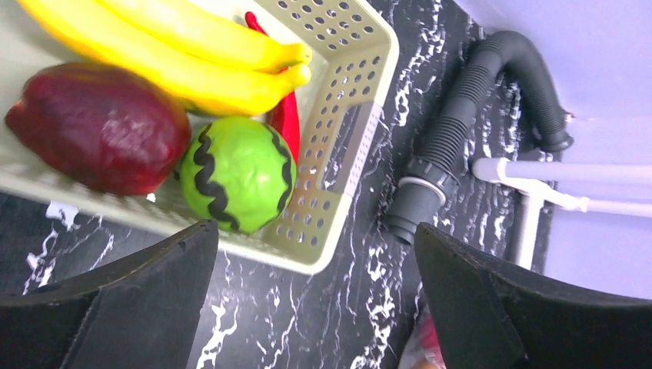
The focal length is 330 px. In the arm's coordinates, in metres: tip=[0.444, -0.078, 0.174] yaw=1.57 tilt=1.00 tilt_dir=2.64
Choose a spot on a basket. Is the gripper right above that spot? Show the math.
Basket: pixel (343, 28)
Where the gripper would land: (242, 211)
Error right in the picture ≈ 0.102 m
Error up in the picture ≈ 0.148 m
Picture right, in the arm's axes = (cos(yaw), sin(yaw)) = (cos(1.57), sin(1.57)) = (0.001, 1.000)
Picture up, in the arm's axes = (-sin(yaw), cos(yaw)) = (-1.000, 0.001)
Move = error right · picture right + error up · picture up = 0.102 · (0.001, 1.000) + 0.148 · (-1.000, 0.001) = (-0.148, 0.102) m
New position = tip + move = (0.444, -0.078) + (-0.148, 0.102) = (0.296, 0.024) m
Distance to move = √((-0.148)² + 0.102²) = 0.180 m
Lined up (within 0.02 m)? 0.180 ≥ 0.02, so no
